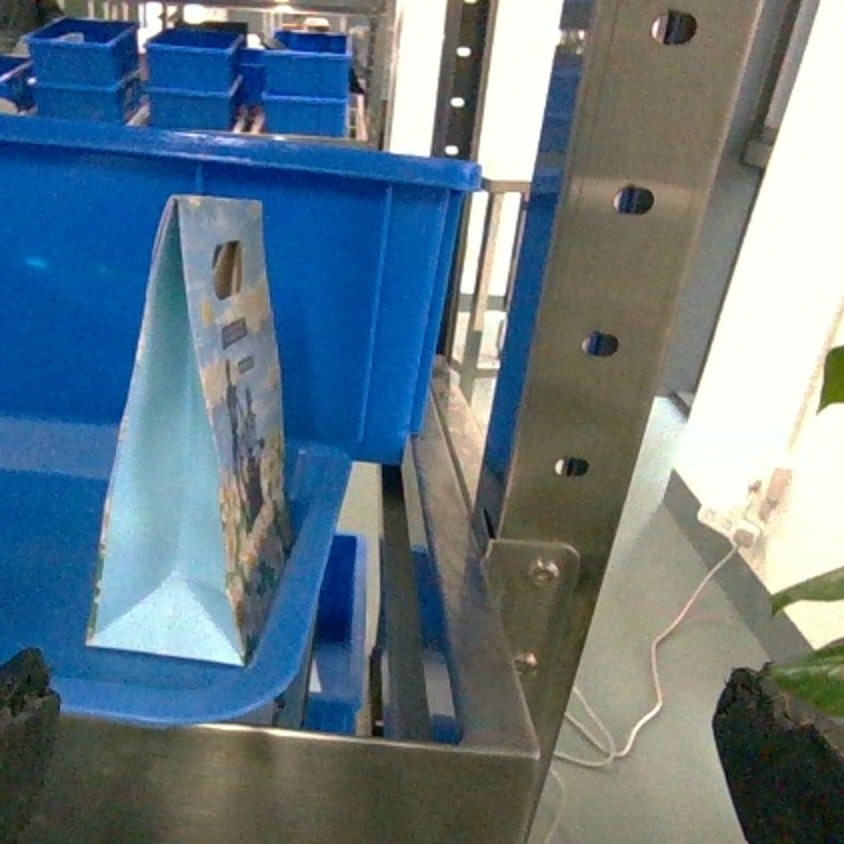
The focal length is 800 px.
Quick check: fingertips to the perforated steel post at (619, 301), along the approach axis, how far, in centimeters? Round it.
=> The perforated steel post at (619, 301): 20 centimeters.
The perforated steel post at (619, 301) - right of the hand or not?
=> Yes
